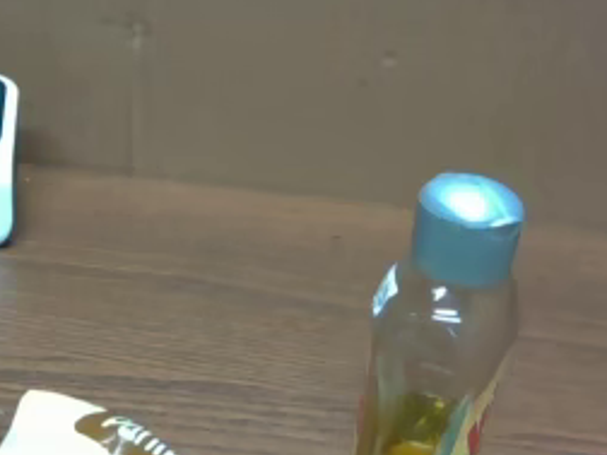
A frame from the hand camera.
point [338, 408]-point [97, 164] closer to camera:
Point [338, 408]
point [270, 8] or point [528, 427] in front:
Point [528, 427]
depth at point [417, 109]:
59.2 centimeters
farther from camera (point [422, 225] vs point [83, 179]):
Point [83, 179]
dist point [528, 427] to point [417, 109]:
26.1 centimeters
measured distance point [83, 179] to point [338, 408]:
31.7 centimeters
